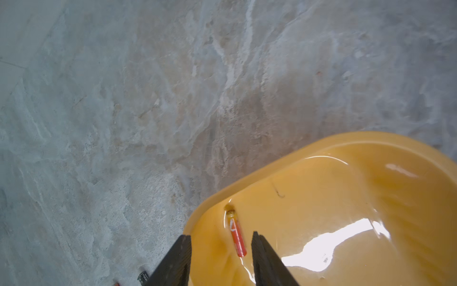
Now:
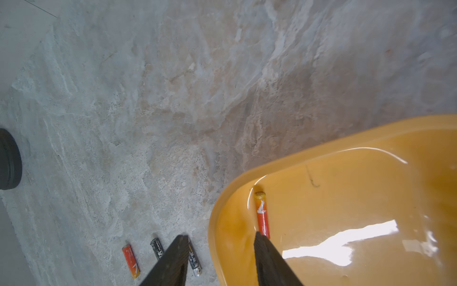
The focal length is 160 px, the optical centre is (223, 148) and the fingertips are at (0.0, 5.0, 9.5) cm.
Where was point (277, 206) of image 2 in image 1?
[250, 222]
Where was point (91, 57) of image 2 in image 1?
[62, 103]
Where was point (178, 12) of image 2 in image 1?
[138, 56]
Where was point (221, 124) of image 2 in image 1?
[191, 151]
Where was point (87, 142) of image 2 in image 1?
[65, 185]
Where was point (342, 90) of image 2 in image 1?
[288, 109]
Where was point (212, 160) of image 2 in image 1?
[187, 186]
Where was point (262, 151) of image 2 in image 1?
[230, 171]
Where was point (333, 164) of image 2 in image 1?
[293, 175]
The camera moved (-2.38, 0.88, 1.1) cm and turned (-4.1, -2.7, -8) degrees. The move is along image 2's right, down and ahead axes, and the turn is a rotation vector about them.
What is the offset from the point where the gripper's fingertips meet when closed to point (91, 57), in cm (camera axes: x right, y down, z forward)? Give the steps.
In image 1: (62, 103)
Lens distortion: small, but non-square pixels can throw off triangulation
Depth ≈ 20.4 cm
Right of the camera ≈ -16.7 cm
Down from the camera ≈ -10.9 cm
Offset = (right, down, depth) − fingertips = (-16.7, -10.9, 20.4) − (0.0, 5.0, 9.5) = (-16.7, -15.9, 10.9) cm
Would closing now pinch that exact spot? no
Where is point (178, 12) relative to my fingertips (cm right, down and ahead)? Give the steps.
In image 1: (138, 56)
Lens distortion: small
With the camera's turn undone = (138, 56) rotated by (4.1, 2.7, 8) degrees = (158, 31)
Shift in x = 158 − 178 = -20 px
Pixels from centre = 158 − 223 = -65 px
Depth = (focal length × move right − pixels from centre × move ahead) / shift = (160 × (-2.38) − (-65) × 1.1) / (-20) = (-380.8 − (-71.5)) / (-20) = -309.3 / (-20) = 15.5 cm
Right of the camera ≈ -4.3 cm
Down from the camera ≈ -12.3 cm
Offset = (right, down, depth) − fingertips = (-4.3, -12.3, 15.5) − (0.0, 5.0, 9.5) = (-4.3, -17.3, 6.0) cm
Would closing now pinch that exact spot? no
